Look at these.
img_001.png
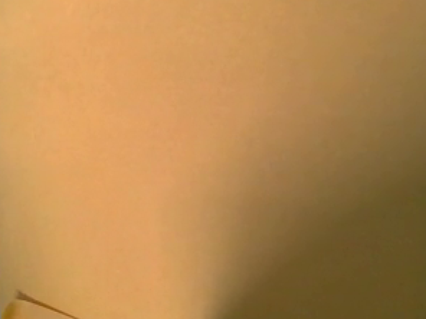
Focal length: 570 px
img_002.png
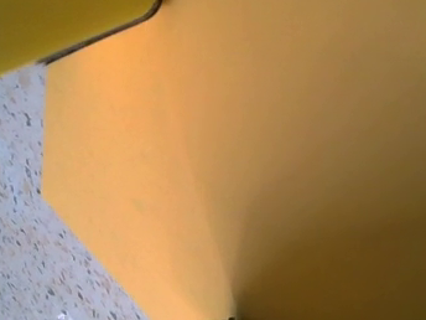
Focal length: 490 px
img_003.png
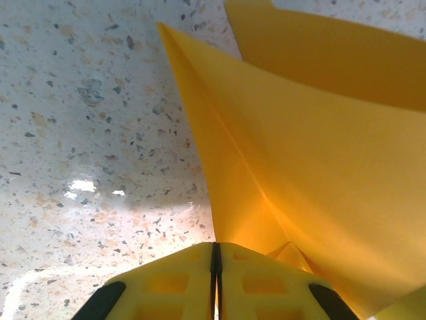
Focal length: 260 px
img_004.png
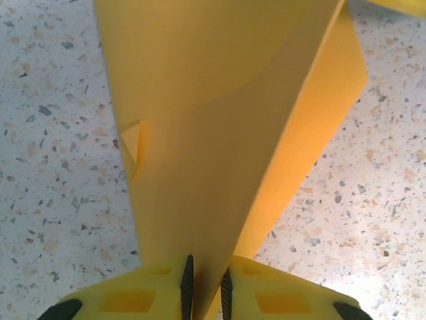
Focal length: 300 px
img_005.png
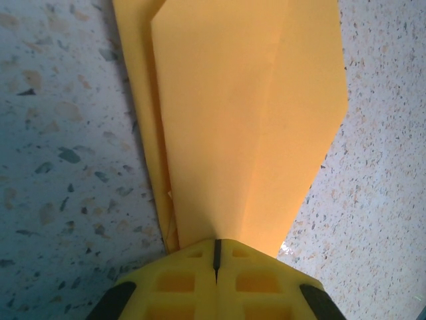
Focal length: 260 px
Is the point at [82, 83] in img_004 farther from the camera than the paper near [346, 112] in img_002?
yes
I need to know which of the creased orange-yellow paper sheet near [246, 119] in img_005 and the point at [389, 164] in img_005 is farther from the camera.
point at [389, 164] in img_005
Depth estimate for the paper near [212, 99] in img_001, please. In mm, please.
83
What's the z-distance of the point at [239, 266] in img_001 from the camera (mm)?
84
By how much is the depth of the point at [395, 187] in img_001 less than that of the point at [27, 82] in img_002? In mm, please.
57
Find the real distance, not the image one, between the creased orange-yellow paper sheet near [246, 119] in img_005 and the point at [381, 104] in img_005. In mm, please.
113
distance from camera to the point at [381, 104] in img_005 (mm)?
151
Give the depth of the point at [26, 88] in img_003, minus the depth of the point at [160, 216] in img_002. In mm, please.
-23
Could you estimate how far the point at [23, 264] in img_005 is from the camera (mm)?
61
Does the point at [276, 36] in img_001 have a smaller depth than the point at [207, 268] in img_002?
yes
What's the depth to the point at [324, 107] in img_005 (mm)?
112
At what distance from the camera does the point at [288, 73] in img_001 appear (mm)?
74
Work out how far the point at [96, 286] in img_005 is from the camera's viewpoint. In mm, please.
72
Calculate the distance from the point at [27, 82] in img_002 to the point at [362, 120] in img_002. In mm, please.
91
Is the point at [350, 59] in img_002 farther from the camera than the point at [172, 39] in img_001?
no
